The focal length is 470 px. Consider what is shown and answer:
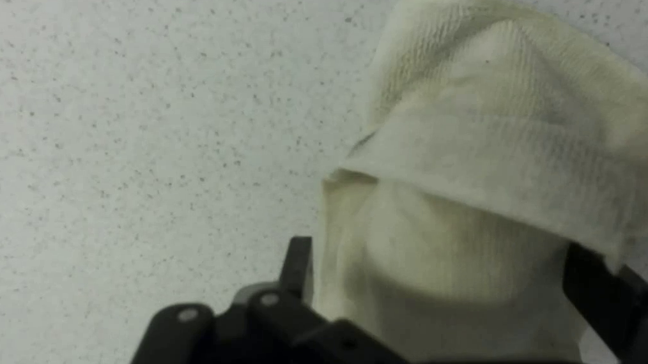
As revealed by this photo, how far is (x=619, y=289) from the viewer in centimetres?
12.4

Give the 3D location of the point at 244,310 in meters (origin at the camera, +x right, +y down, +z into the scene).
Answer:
(-0.019, 0.031, 0.115)

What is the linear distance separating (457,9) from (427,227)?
7.9cm

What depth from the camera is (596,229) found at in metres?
0.138

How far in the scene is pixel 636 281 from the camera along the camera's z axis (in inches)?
4.80

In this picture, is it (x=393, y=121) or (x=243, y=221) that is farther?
(x=243, y=221)

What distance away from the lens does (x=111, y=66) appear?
0.208 metres

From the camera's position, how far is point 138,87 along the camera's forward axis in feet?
0.691

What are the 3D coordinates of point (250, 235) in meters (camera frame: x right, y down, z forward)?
(-0.037, 0.027, 0.236)

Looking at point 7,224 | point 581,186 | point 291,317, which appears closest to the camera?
point 291,317

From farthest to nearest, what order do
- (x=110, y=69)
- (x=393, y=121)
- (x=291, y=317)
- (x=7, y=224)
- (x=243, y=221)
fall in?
(x=7, y=224), (x=243, y=221), (x=110, y=69), (x=393, y=121), (x=291, y=317)

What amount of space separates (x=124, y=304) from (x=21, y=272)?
0.060 metres

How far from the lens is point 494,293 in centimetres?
15.1

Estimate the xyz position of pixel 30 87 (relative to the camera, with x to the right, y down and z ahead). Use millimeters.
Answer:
(-132, -43, 219)

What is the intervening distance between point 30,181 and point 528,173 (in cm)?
23.2

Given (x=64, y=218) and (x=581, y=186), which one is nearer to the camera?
(x=581, y=186)

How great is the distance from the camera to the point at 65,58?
0.690 feet

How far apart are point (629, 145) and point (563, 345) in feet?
0.265

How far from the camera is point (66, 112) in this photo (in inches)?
8.73

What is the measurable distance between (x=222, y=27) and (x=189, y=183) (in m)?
0.076

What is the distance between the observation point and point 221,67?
201mm

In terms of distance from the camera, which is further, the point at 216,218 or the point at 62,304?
the point at 62,304

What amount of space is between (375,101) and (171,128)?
95 mm
